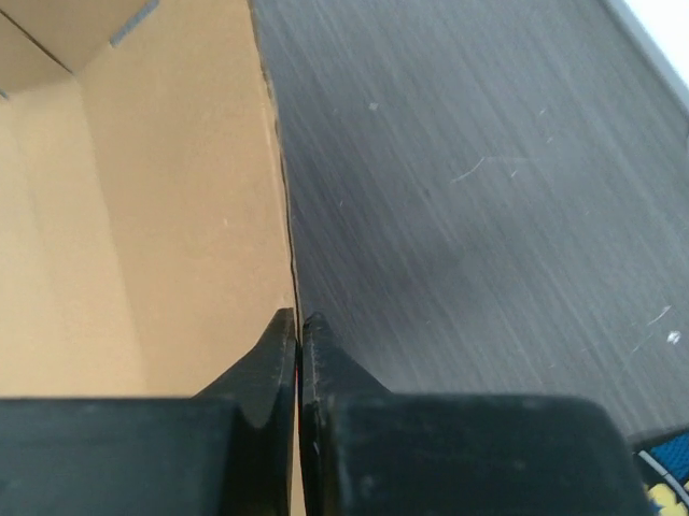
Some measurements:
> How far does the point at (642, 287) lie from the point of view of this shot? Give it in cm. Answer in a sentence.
The camera is 33.3 cm from the point at (642, 287).
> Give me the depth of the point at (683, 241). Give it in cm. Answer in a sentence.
The camera is 33.4 cm from the point at (683, 241).
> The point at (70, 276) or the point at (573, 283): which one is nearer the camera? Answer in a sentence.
The point at (70, 276) is nearer the lens.
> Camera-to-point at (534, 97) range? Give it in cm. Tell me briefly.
About 34.4 cm.
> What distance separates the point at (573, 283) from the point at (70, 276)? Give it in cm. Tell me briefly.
Close to 33.8 cm.
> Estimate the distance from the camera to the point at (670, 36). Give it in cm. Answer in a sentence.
The depth is 32.6 cm.
